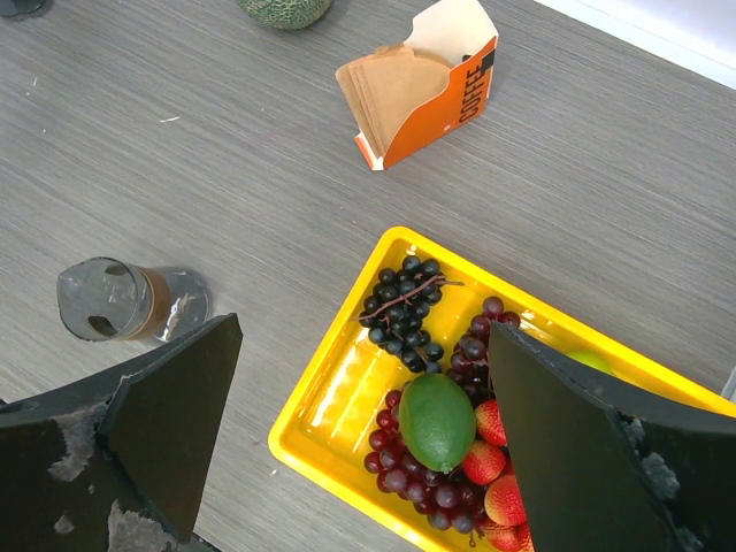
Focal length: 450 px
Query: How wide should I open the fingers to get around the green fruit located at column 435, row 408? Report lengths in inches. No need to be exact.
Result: Around 3in, I'd say.
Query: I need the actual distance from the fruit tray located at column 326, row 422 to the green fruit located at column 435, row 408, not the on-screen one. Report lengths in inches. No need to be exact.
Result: About 6in.
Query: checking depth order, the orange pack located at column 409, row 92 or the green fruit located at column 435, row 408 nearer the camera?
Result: The green fruit is closer to the camera.
